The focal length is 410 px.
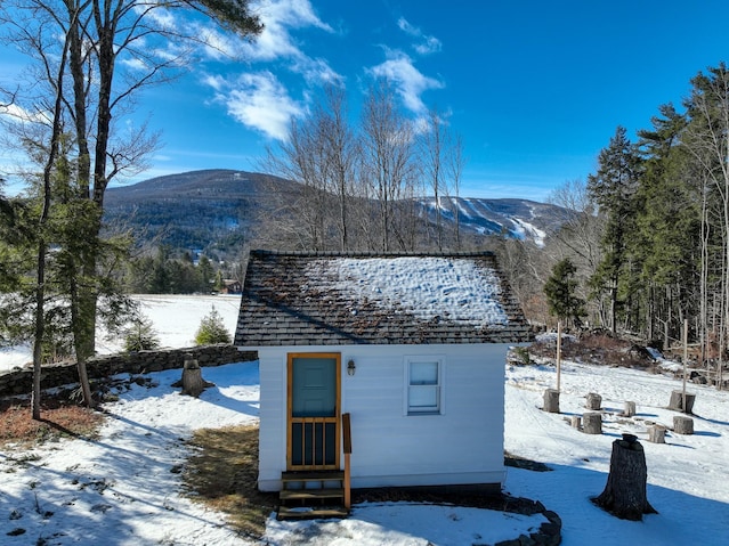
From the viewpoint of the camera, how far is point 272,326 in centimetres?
728

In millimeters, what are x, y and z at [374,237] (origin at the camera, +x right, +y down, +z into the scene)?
(624, -2149, 25173)

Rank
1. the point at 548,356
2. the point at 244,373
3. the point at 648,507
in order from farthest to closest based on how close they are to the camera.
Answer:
the point at 548,356
the point at 244,373
the point at 648,507

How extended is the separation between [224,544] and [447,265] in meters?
6.53

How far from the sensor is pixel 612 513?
7311mm

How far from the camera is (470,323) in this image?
7698 mm

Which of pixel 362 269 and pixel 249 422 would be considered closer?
pixel 362 269

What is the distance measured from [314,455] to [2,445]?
645 centimetres

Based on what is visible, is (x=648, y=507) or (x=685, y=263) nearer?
(x=648, y=507)

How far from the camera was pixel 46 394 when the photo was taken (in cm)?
1139

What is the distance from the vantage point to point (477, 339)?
740 centimetres

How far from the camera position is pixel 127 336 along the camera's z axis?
46.8ft

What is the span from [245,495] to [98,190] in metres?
10.5

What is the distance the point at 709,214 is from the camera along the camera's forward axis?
25.3 metres

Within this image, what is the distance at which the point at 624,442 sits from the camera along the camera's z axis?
24.2ft

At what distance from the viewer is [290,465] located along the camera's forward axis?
730 cm

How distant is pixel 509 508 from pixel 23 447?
9.42 metres

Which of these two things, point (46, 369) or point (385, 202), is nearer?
point (46, 369)

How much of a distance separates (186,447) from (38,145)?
786 cm

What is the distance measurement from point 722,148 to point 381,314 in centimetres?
2443

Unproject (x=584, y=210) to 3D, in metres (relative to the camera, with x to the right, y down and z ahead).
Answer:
(18.39, -5.24, 34.65)

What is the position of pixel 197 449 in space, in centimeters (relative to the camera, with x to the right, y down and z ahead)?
(-378, 402, 942)

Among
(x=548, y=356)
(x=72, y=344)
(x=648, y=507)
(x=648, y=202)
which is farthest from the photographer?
(x=648, y=202)
